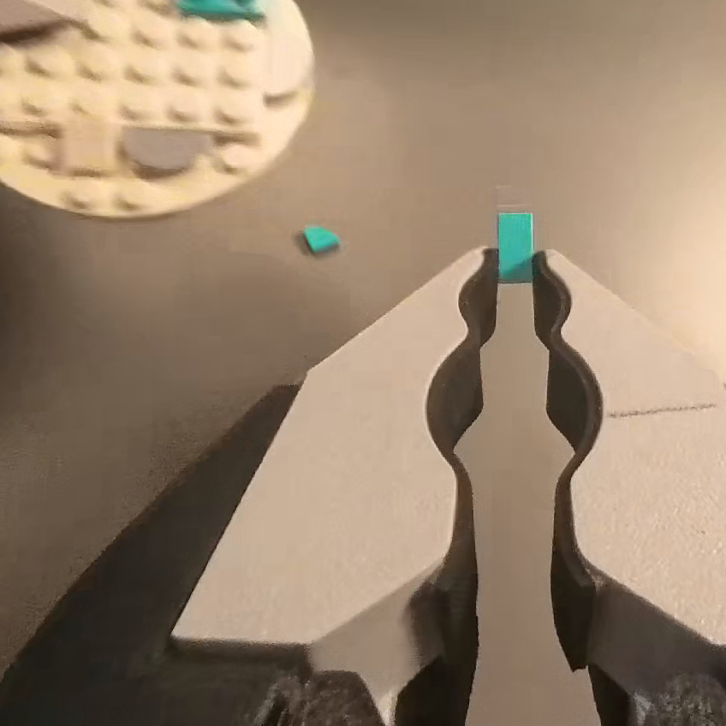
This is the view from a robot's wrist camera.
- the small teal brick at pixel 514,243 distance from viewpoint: 6in
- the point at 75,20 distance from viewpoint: 5in
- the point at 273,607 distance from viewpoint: 3in
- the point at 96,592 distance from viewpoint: 3in
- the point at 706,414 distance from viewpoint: 3in
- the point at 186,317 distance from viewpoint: 8in
